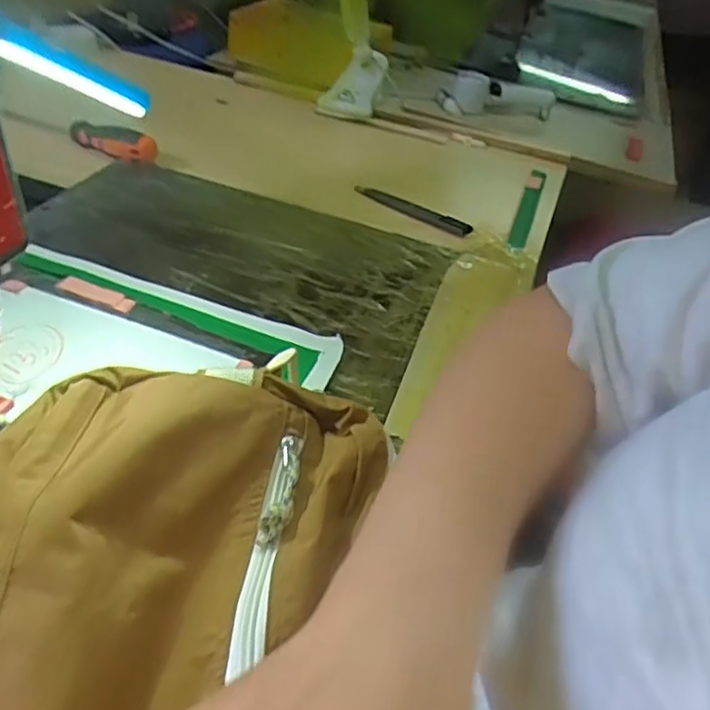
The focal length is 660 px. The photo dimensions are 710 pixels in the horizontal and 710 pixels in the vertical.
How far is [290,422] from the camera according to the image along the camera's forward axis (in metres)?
0.38

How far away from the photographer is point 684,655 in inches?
6.97

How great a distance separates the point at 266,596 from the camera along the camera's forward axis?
30.5 centimetres

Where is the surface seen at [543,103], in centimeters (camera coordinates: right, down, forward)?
(37.2, -49.7, 130.7)

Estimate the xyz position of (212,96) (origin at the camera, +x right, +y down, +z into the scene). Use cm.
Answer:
(-22.5, -40.6, 104.1)

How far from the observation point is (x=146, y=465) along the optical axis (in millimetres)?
314

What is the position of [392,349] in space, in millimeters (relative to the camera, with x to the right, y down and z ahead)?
(30, -5, 522)

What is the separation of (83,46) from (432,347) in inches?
38.66

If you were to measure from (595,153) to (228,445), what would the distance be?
147.3 centimetres

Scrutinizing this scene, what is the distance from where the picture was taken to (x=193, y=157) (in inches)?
39.03

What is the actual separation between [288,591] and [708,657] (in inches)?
7.17

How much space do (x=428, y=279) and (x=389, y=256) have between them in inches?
1.87

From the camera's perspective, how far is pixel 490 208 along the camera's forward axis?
1.15 metres

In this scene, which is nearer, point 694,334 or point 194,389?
point 694,334

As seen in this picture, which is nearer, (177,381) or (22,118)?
(177,381)

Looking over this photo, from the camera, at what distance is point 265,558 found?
1.057ft

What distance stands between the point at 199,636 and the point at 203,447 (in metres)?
0.09

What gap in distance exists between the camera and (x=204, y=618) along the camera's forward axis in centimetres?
30.1

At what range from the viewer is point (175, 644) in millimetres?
285

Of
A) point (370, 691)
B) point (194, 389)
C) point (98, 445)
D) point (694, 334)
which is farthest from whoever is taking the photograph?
point (194, 389)

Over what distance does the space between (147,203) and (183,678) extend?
0.50m

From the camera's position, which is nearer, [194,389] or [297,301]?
[194,389]

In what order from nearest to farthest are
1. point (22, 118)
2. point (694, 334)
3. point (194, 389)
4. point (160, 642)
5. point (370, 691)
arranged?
point (370, 691) → point (694, 334) → point (160, 642) → point (194, 389) → point (22, 118)
